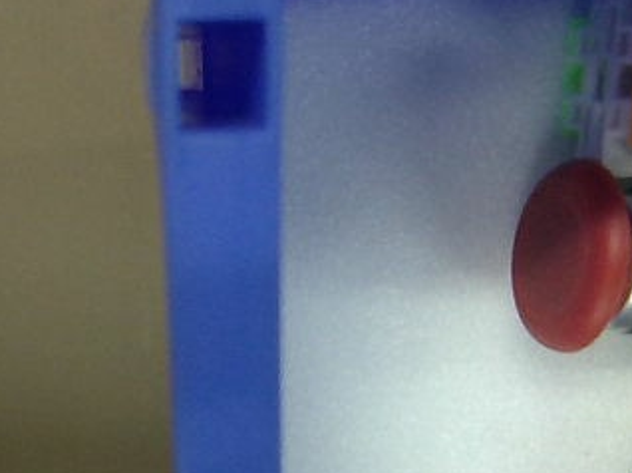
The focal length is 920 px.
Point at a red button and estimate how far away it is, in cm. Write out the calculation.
Location: (575, 231)
Edge pixels: (573, 161), (573, 350)
Size in the image = 350 - 161 = 189 px
Actual size ~ 4.3 cm
Distance from the camera = focal length * actual size / size in the image = 920 * 4.3 / 189 = 20.9 cm
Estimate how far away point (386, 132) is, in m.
0.221
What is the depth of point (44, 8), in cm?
29.5
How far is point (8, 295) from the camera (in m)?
0.320
